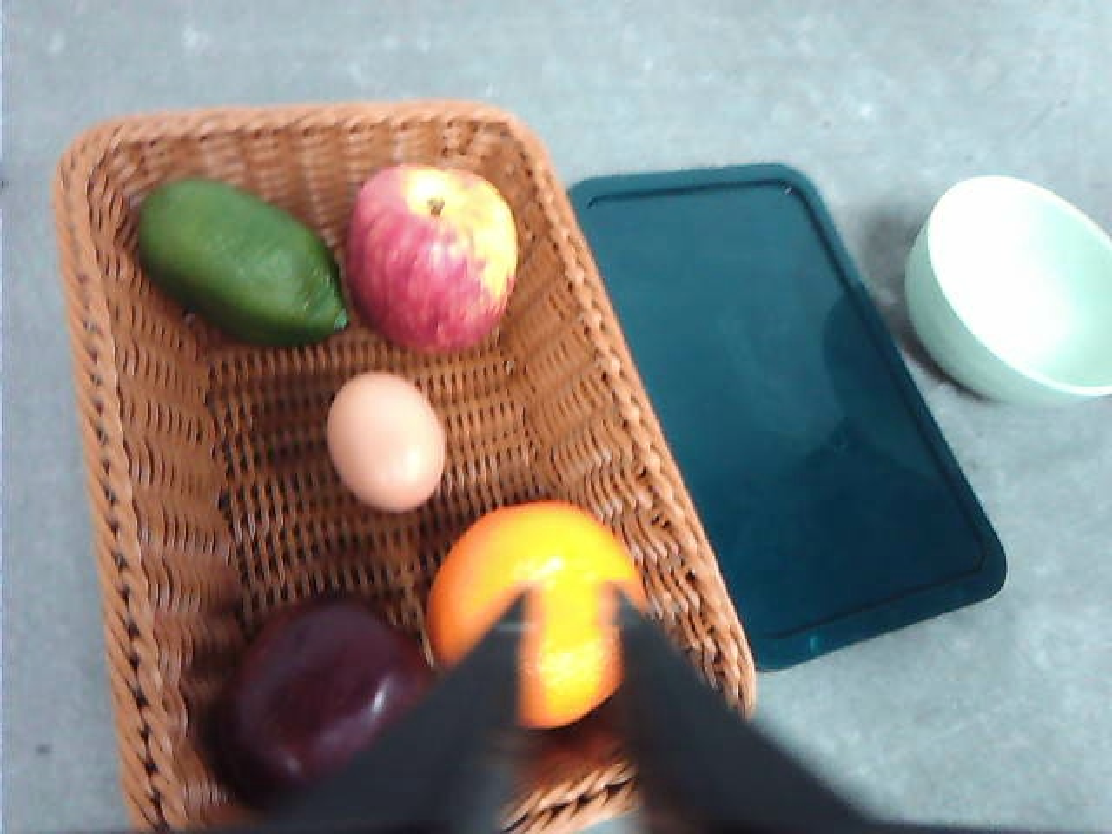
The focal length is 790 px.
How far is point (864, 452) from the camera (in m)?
0.411
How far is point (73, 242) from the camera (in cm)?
28.4
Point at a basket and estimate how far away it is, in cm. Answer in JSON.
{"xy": [226, 520], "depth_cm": 30.8}
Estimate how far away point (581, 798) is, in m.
0.250
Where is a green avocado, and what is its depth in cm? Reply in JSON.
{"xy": [233, 259], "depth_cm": 30.1}
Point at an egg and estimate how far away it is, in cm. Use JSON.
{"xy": [384, 424], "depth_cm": 29.8}
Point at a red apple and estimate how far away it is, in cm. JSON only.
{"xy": [430, 235], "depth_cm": 30.4}
